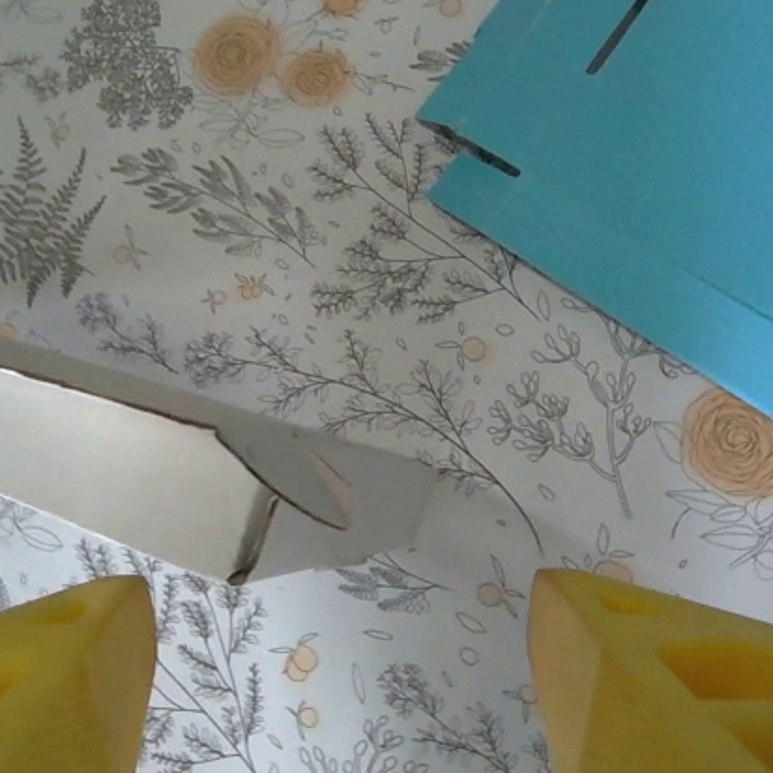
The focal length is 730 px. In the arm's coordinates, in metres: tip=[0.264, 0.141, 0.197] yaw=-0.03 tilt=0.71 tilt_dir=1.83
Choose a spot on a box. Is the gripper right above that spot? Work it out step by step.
Box: pixel (238, 496)
Going straight down, the gripper lands at: (457, 539)
Offset right in the image ≈ -0.024 m
Offset up in the image ≈ 0.015 m
Image right, in the arm's axes = (cos(yaw), sin(yaw)) = (cos(-0.03), sin(-0.03)) = (1.000, -0.030)
Image up, in the arm's axes = (-sin(yaw), cos(yaw)) = (0.030, 1.000)
Move = offset right × image right + offset up × image up = -0.024 × (1.000, -0.030) + 0.015 × (0.030, 1.000) = (-0.024, 0.016) m
Goal = tip + move = (0.264, 0.141) + (-0.024, 0.016) = (0.240, 0.157) m
Length of the move = √((-0.024)² + 0.016²) = 0.029 m
Lined up (within 0.02 m)? 0.029 ≥ 0.02, so no
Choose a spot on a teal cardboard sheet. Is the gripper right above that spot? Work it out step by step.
Teal cardboard sheet: pixel (721, 184)
Going straight down, the gripper lands at: (457, 539)
Offset right in the image ≈ 0.099 m
Offset up in the image ≈ 0.119 m
Image right, in the arm's axes = (cos(yaw), sin(yaw)) = (cos(-0.03), sin(-0.03)) = (1.000, -0.030)
Image up, in the arm's axes = (-sin(yaw), cos(yaw)) = (0.030, 1.000)
Move = offset right × image right + offset up × image up = 0.099 × (1.000, -0.030) + 0.119 × (0.030, 1.000) = (0.103, 0.116) m
Goal = tip + move = (0.264, 0.141) + (0.103, 0.116) = (0.367, 0.257) m
Length of the move = √(0.103² + 0.116²) = 0.155 m
Lined up (within 0.02 m)? 0.155 ≥ 0.02, so no
